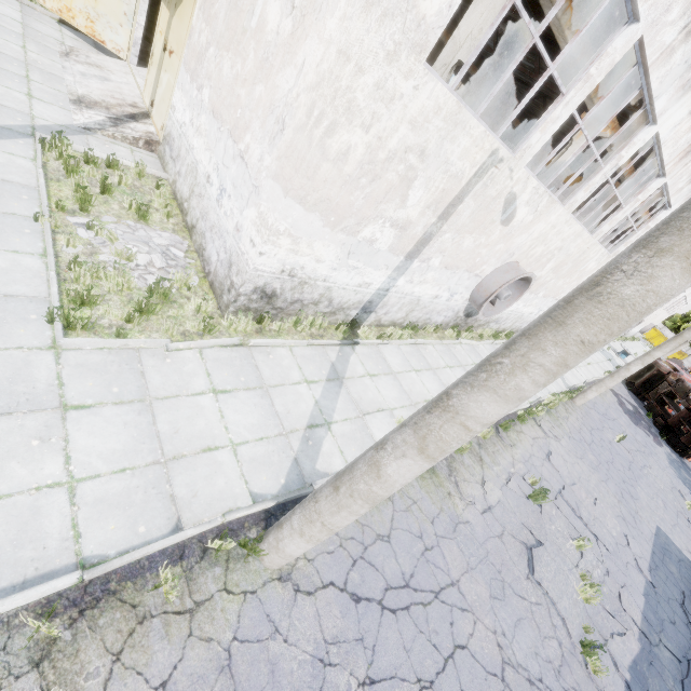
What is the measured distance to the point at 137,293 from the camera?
6363 mm

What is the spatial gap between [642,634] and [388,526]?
726cm

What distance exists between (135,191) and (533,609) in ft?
40.9

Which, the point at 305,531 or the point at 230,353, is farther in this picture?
the point at 230,353

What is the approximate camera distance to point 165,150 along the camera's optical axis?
9516 millimetres

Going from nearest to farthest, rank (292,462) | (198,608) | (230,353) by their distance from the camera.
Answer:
(198,608) < (292,462) < (230,353)

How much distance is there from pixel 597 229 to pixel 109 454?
53.8ft

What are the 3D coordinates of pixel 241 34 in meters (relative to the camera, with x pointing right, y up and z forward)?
(-1.96, 5.87, 6.51)

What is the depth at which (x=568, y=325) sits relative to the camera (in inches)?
83.1

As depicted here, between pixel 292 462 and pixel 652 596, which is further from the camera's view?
pixel 652 596

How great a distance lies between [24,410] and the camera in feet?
13.9

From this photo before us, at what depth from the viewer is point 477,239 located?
30.4 ft

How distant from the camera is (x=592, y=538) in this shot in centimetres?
944

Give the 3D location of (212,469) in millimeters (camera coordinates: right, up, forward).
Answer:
(-1928, -1788, 4996)

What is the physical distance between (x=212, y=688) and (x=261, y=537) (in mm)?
1486

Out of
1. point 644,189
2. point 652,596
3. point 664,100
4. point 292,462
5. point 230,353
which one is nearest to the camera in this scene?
point 292,462

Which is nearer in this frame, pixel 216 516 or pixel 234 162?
pixel 216 516

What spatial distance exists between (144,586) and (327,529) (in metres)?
2.11

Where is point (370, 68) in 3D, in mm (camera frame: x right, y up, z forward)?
(337, 3679, 4590)

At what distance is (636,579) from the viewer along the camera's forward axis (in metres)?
9.39

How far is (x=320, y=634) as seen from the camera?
4.41 metres

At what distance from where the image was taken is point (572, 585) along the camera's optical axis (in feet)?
25.4

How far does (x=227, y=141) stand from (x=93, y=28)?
10.3 m
